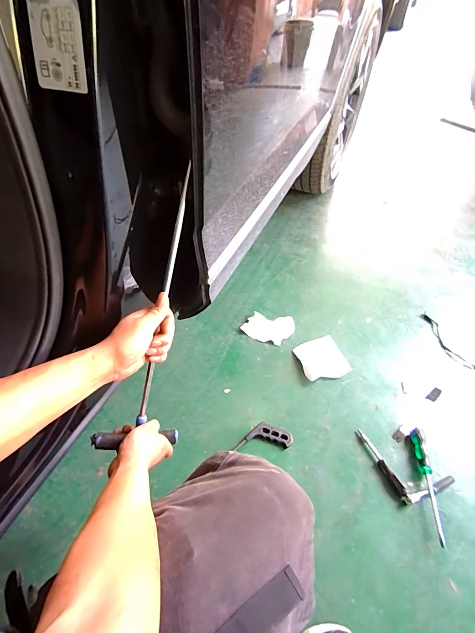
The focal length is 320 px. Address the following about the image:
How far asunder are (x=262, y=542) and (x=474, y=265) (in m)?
1.451

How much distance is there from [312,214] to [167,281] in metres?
1.200

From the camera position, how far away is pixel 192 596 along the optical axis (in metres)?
0.335

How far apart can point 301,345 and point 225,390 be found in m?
0.288

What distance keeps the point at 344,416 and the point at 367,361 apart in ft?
0.669

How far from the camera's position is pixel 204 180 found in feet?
1.413

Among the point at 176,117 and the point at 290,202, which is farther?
the point at 290,202

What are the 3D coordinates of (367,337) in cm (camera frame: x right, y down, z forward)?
(43.0, 7.1, 106.0)

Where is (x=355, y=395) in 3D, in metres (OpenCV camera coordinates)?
(0.346, 0.232, 0.935)

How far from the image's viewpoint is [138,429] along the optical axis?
1.792ft

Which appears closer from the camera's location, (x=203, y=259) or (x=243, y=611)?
(x=243, y=611)

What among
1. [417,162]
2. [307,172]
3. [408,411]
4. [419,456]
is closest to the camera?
[419,456]

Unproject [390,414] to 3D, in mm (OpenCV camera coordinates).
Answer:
(431, 278, 902)

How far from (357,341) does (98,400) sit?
0.808 meters

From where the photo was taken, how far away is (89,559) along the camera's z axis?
0.974 feet

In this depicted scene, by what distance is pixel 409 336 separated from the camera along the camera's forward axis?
107.8cm

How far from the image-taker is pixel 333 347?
1018 mm

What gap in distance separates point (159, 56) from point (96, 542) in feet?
1.720

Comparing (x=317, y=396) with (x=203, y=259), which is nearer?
(x=203, y=259)

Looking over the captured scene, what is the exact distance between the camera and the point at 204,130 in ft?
1.255

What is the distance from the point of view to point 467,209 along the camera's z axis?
5.373ft

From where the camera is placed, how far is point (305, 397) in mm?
924

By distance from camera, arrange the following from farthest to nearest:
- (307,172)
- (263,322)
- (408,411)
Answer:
(307,172)
(263,322)
(408,411)
